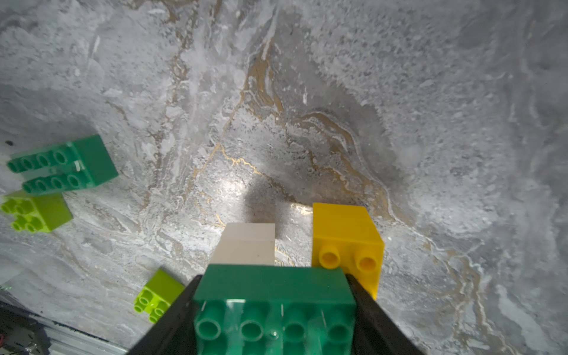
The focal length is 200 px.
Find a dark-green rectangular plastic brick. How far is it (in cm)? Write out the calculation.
Location: (72, 165)
Edges: (56, 144), (67, 190)
Size in the image = √((67 − 56)² + (190 − 144)²) = 47 px
True size ≈ 3.2 cm
Distance from the camera = focal length × true size ÷ size in the image = 200 × 3.2 ÷ 47 = 13.6 cm
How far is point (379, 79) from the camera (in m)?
0.10
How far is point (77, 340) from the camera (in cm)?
27.5
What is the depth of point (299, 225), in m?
0.14
